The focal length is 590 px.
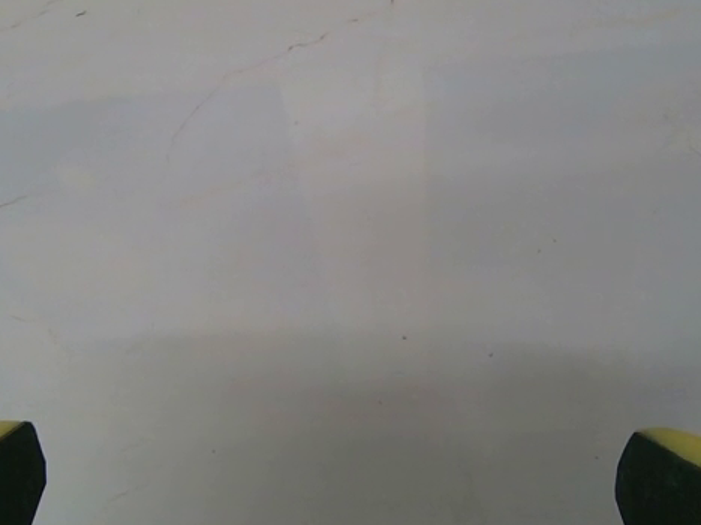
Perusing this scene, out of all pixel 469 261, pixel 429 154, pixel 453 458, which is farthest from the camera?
pixel 429 154

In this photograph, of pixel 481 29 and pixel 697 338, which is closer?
pixel 697 338

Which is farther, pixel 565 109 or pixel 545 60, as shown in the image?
pixel 545 60

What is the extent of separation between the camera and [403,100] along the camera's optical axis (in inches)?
10.19

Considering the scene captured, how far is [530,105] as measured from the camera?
24.7 centimetres

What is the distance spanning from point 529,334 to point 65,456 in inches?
5.67

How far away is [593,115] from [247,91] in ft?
0.501

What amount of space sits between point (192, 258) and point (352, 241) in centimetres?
5.9

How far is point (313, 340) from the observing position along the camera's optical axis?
7.41 inches

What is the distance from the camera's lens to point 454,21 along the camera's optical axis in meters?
0.294

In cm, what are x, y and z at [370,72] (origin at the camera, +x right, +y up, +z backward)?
(0.9, 8.9, -27.4)

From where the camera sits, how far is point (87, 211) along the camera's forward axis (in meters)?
0.236

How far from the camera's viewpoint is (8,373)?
0.192 meters

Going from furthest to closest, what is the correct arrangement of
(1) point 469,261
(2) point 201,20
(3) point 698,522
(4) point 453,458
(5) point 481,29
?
1. (2) point 201,20
2. (5) point 481,29
3. (1) point 469,261
4. (4) point 453,458
5. (3) point 698,522

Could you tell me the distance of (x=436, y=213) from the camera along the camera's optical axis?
0.709ft

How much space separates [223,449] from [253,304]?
50 mm

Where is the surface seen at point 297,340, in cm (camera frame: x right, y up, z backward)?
(-1.7, -2.5, -18.9)

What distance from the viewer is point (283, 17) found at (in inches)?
12.40

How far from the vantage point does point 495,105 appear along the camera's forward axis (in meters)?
0.250

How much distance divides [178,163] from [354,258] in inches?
3.75

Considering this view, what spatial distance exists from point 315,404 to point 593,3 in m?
0.243

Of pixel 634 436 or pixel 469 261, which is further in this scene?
pixel 469 261

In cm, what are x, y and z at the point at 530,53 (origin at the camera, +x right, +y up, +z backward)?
(8.3, 9.6, -27.1)
